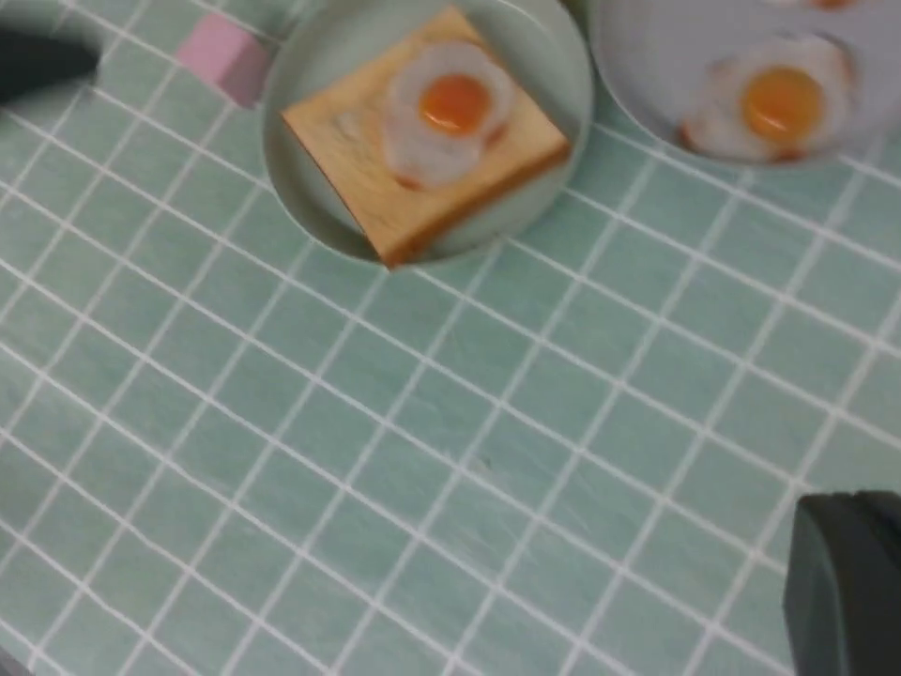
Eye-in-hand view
The physical width of the egg at (x=450, y=95) comes out to 8.1 cm.
The distance separating the pink block at (x=224, y=54) and the egg at (x=450, y=95) is roughly 13.5 cm.
The egg at (x=450, y=95) appears at a camera distance of 45.5 cm.
